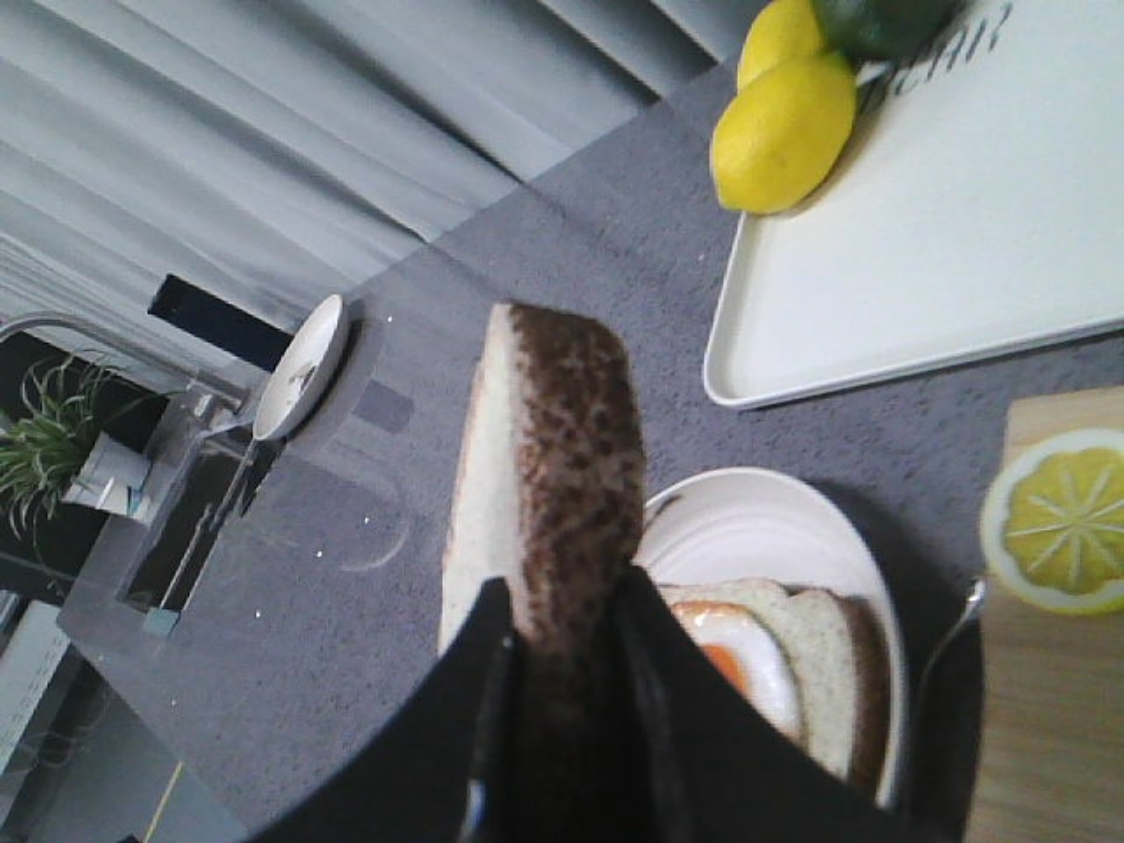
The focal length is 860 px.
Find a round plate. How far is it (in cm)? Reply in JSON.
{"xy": [294, 387], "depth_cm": 114.6}
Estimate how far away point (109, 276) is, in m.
1.505
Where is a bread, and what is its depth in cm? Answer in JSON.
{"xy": [826, 633], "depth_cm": 28.9}
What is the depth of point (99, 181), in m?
1.209
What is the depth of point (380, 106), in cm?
84.4
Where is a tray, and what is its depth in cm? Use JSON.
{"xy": [958, 241], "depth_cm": 36.6}
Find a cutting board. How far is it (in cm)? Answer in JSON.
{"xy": [1051, 750], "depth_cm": 22.8}
